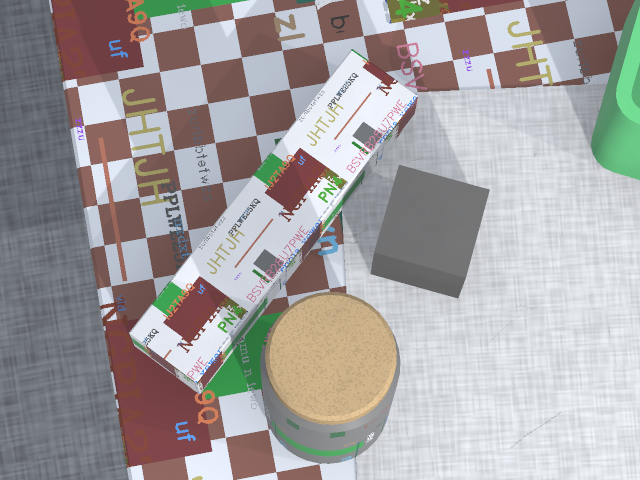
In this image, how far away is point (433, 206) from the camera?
100.6 cm

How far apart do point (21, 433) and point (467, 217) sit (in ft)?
3.236

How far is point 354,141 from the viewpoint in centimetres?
102.7

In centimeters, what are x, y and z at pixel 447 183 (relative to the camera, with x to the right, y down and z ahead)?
(6.6, -2.9, 100.9)

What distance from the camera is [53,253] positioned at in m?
1.943

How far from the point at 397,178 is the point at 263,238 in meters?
0.076

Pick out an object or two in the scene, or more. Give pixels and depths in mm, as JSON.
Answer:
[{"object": "box", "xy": [274, 221], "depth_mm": 1016}]

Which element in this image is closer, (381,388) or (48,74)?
(381,388)

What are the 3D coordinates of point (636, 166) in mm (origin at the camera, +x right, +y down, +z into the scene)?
(169, -39, 1042)

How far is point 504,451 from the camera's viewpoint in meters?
1.024

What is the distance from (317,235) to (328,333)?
0.464ft

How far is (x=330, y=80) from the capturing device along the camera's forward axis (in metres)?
1.036

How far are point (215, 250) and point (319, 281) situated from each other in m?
0.067

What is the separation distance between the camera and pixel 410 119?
3.493ft

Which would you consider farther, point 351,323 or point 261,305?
point 261,305

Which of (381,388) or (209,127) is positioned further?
(209,127)

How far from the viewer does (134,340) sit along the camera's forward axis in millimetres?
1015

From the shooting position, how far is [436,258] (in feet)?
3.279
